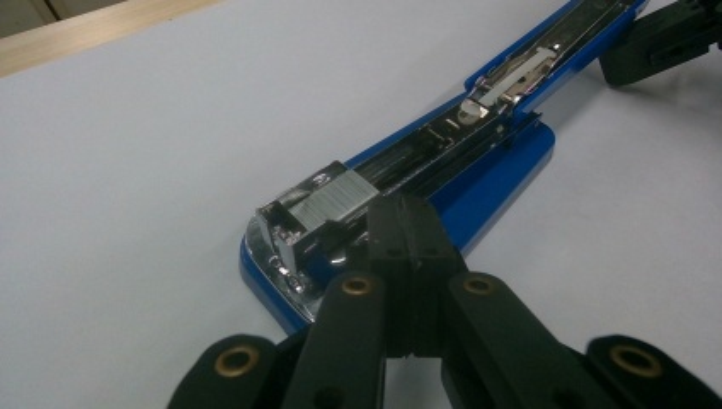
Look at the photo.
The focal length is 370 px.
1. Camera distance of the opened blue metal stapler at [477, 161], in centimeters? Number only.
13.3
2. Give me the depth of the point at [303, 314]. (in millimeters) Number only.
98
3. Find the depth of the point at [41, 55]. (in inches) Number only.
9.7
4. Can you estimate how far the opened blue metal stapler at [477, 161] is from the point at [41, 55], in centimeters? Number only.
29.2
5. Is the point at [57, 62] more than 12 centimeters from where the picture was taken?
Yes.
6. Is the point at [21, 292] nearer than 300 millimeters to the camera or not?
Yes.
